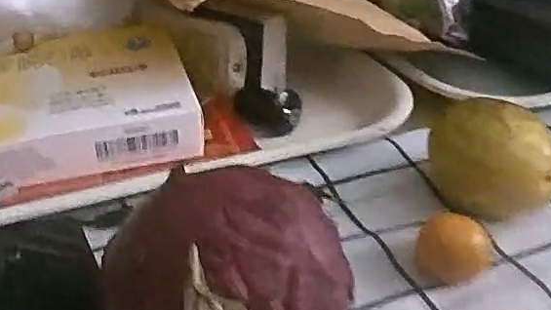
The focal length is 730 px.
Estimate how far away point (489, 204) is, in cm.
30.0
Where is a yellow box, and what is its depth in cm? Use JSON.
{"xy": [94, 109], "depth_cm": 34.1}
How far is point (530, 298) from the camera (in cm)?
27.0
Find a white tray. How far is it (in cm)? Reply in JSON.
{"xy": [347, 129], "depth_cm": 37.7}
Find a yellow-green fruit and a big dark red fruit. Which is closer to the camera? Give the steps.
Yellow-green fruit: at (493, 158), depth ≈ 29.1 cm
Big dark red fruit: at (227, 290), depth ≈ 19.5 cm
Comparison: 19.5 < 29.1
Closer: big dark red fruit
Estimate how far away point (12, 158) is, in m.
0.33
